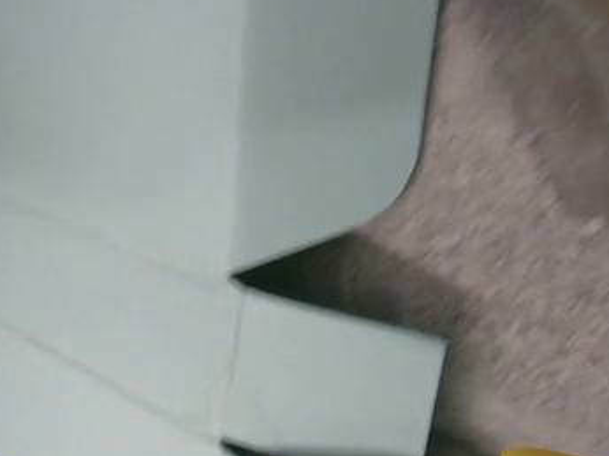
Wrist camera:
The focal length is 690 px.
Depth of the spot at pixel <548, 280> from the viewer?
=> Approximately 0.137 m
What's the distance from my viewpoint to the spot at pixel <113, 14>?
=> Approximately 0.163 m
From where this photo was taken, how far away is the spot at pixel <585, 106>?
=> Approximately 0.130 m
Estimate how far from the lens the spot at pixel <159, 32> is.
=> Approximately 0.155 m
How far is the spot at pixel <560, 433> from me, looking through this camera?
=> Approximately 0.139 m
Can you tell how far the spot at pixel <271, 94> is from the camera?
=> Approximately 0.147 m
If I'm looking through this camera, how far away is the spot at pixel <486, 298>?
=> Approximately 0.145 m
